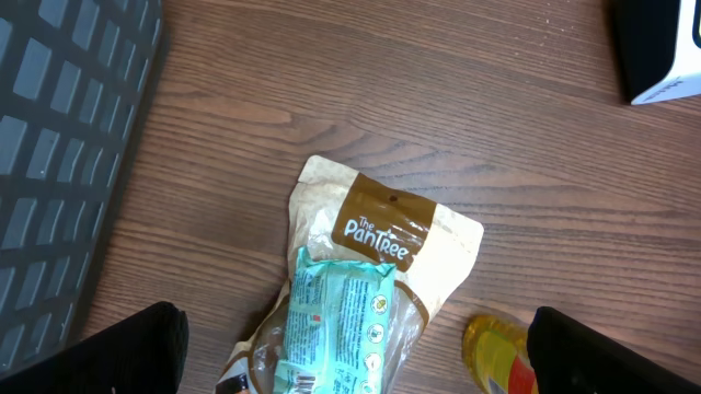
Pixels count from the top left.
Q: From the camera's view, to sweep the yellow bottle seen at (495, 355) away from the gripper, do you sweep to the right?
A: Yes.
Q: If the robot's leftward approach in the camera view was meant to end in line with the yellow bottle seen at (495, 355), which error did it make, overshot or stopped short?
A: Overshot.
